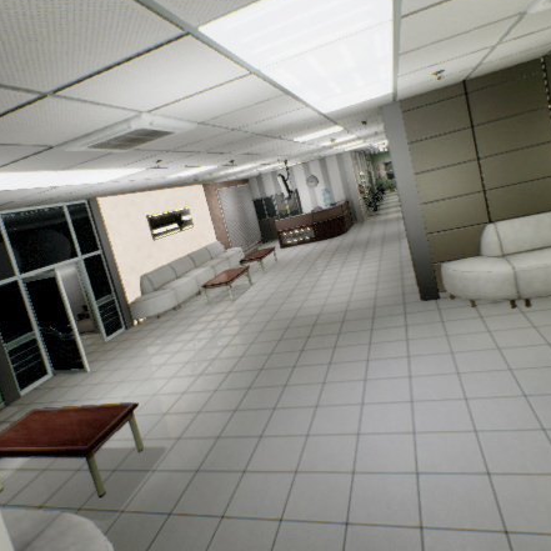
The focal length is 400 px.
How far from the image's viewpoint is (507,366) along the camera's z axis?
14.7 feet

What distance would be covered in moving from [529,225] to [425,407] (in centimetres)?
361

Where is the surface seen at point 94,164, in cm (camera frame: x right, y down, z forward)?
(-230, -142, 485)

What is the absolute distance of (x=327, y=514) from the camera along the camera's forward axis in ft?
10.4

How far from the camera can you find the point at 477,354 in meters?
4.86

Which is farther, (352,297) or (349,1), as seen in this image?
(352,297)

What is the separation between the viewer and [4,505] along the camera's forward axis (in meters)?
4.17

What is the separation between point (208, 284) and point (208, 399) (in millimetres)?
5065

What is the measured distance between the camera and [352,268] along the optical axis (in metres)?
10.4

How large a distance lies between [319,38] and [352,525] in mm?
3340

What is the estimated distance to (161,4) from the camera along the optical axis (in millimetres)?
1576

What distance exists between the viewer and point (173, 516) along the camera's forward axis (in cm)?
349

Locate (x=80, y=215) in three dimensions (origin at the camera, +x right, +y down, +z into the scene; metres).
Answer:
(-4.53, -1.41, 8.97)

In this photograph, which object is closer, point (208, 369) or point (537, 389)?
point (537, 389)

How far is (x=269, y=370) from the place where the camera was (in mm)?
5747

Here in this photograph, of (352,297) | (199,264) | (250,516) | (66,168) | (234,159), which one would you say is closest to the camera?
(250,516)

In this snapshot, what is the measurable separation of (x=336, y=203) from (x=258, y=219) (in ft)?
12.9

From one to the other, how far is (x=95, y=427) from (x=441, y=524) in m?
3.21

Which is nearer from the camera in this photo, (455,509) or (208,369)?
(455,509)

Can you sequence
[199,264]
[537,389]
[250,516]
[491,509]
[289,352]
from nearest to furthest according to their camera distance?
1. [491,509]
2. [250,516]
3. [537,389]
4. [289,352]
5. [199,264]

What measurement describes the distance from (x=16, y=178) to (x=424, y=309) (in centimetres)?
601

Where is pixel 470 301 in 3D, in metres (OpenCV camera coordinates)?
(2.91, 0.36, 6.20)

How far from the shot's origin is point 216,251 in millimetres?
14406
